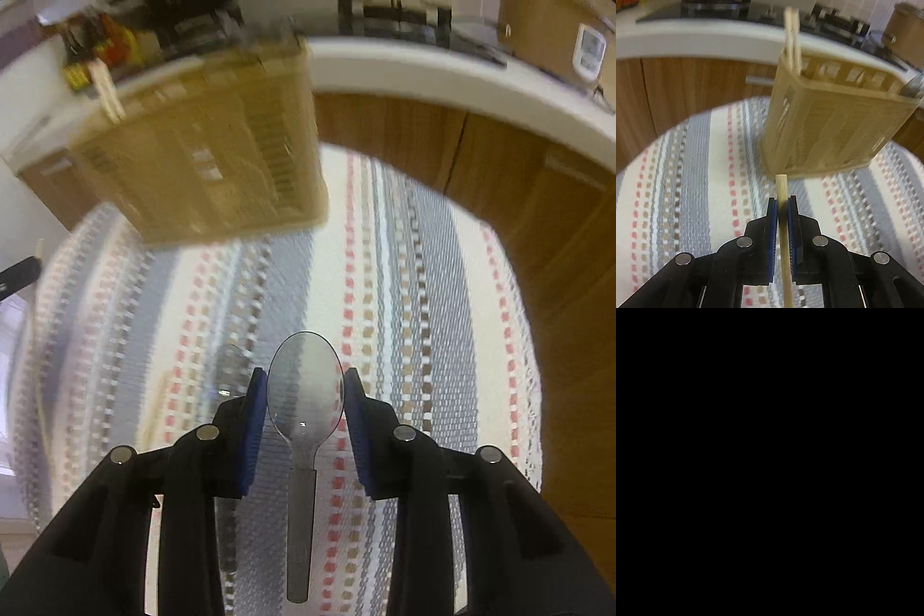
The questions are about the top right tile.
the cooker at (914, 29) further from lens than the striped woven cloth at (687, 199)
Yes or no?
yes
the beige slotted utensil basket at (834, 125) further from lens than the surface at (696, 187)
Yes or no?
no
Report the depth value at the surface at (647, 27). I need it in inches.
11 in
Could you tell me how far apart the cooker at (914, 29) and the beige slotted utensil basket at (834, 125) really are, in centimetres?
71 cm
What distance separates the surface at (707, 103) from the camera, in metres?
0.42 m
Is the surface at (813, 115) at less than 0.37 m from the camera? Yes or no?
yes
